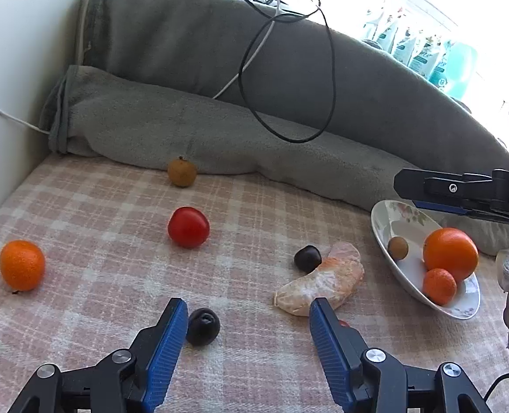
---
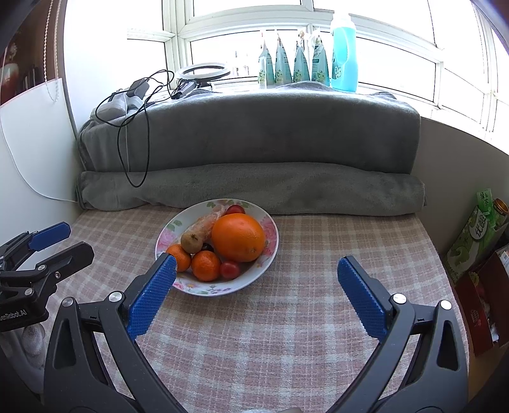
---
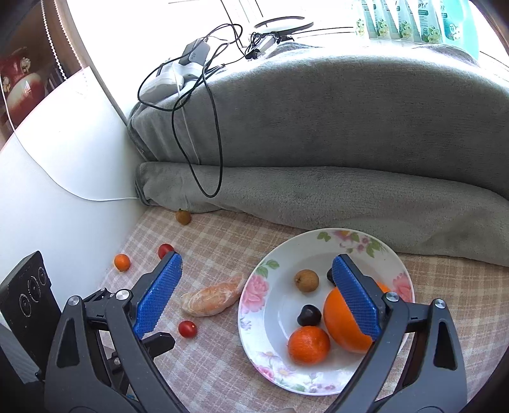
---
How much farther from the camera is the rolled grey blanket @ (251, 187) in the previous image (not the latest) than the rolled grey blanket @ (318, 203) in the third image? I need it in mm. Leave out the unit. 128
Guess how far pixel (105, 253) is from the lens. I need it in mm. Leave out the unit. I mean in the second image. 285
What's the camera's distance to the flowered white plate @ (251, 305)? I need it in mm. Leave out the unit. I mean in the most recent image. 186
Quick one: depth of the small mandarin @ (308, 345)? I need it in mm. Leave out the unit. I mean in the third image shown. 131
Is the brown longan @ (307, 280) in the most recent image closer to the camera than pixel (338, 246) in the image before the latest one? Yes.
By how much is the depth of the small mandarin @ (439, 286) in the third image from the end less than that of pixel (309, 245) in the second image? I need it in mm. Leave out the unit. 63
